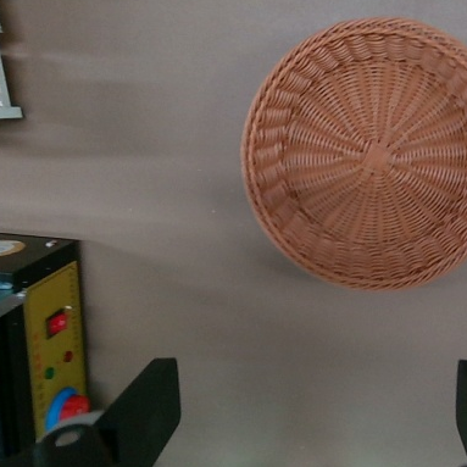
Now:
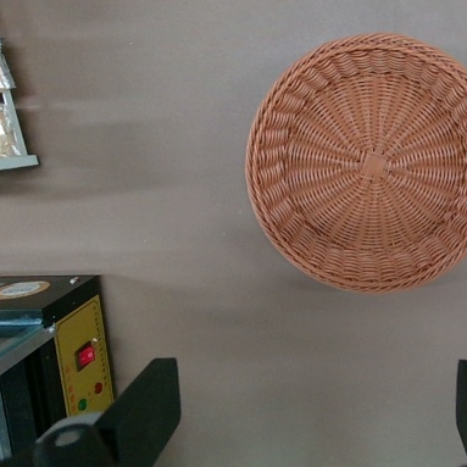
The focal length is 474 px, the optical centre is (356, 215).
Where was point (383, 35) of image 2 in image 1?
[402, 21]
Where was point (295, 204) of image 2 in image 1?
[290, 189]
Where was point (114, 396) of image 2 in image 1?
[83, 366]
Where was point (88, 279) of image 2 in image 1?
[66, 244]
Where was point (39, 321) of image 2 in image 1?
[9, 285]
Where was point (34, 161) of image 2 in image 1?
[18, 114]
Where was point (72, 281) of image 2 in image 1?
[49, 244]
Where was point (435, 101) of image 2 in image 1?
[449, 97]
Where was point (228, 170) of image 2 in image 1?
[224, 145]
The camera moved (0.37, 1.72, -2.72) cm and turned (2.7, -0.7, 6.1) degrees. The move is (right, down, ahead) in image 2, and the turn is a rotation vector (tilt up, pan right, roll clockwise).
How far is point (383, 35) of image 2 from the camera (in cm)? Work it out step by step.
In image 1: (402, 21)
Lens distortion: small
Without the rotation = (402, 21) rotated by (-2.7, 0.7, -6.1) degrees = (388, 42)
Disparity in y = 42 - 35 = 7 px, too small to triangulate
Depth by eye ≈ 50.3 cm
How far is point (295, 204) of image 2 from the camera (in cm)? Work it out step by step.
In image 1: (290, 189)
Lens distortion: small
Without the rotation = (290, 189) rotated by (-2.7, 0.7, -6.1) degrees = (295, 218)
Disparity in y = 218 - 204 = 14 px
Pixels from centre = 218 - 215 = 3 px
Depth = (focal length * move down - pixels from centre * move ahead) / disparity = (474 * 1.72 - 3 * (-2.72)) / 14 = (815.28 - (-8.16)) / 14 = 823.44 / 14 = 58.8 cm
